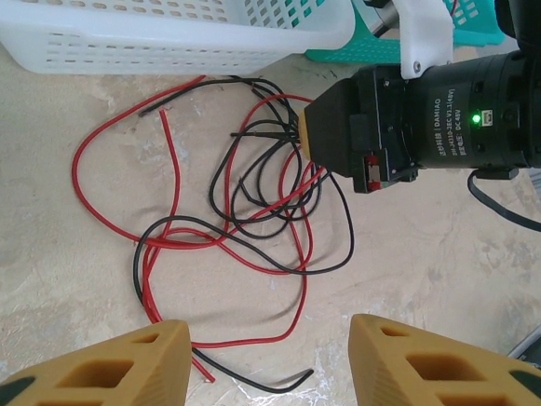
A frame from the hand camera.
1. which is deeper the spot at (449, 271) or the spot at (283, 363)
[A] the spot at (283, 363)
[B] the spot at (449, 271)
B
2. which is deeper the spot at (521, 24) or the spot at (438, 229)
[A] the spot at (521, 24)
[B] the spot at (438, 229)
B
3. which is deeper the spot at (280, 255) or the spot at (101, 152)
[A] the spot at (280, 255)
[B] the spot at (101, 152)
A
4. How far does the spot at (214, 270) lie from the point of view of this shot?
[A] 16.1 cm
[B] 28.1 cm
B
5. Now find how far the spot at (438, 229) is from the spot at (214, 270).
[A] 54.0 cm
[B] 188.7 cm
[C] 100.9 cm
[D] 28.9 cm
D
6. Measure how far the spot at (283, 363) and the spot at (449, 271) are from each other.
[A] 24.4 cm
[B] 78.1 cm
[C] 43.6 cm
A
